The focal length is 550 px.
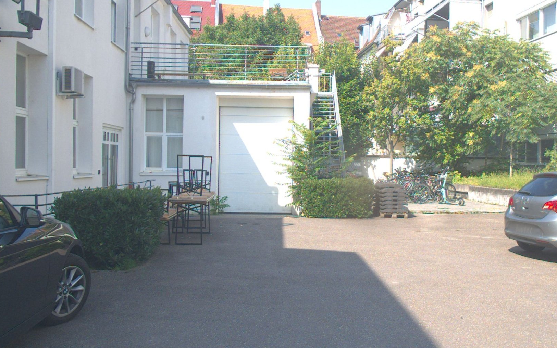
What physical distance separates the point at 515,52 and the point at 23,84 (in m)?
19.7

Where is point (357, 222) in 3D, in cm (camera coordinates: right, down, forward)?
(211, 122, 1464)

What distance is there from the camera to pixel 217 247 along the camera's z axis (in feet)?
31.9

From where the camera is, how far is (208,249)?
960 centimetres

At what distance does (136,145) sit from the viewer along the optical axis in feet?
58.1

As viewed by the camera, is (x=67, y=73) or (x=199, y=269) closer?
(x=199, y=269)

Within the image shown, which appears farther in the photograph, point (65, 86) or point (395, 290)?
point (65, 86)

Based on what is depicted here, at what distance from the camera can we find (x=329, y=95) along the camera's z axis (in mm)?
26757

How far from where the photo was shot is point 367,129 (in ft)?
93.7

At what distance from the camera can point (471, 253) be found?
956cm

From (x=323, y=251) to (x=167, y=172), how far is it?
965cm

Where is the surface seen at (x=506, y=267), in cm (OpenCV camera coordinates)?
(352, 137, 841)

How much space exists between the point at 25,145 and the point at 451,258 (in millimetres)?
8625

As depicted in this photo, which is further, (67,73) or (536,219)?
(67,73)

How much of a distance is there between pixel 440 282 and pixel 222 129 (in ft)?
40.1

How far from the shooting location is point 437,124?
2658 cm

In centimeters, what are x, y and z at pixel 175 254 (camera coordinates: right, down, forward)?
(-164, 122, 897)

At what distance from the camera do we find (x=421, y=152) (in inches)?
1043

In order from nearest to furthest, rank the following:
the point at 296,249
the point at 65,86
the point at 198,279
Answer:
the point at 198,279 → the point at 296,249 → the point at 65,86

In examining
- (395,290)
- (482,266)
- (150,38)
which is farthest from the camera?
(150,38)

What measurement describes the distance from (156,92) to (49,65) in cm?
603

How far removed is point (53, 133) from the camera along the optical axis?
1167 centimetres

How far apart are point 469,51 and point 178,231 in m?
17.4
